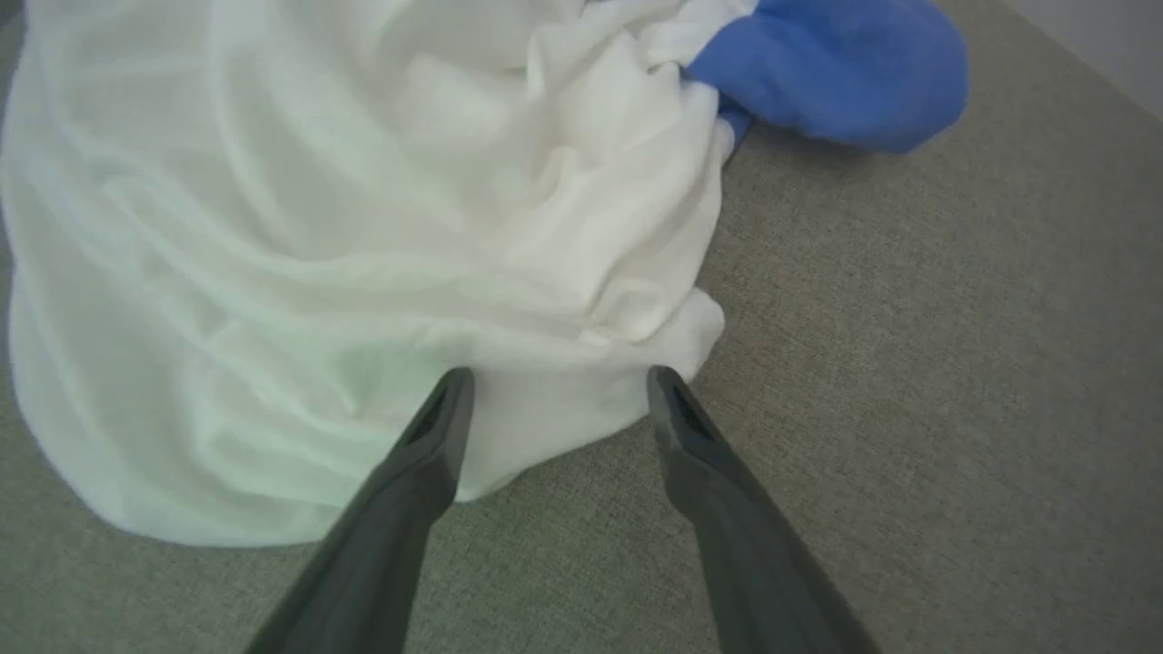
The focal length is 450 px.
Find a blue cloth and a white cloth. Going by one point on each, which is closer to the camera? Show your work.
Blue cloth: at (846, 69), depth ≈ 13.4 cm
White cloth: at (352, 193), depth ≈ 16.8 cm
Compare the depths: 13.4 < 16.8
Answer: blue cloth
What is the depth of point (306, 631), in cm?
6.4
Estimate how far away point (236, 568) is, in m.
0.115
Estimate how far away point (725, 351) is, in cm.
13.8
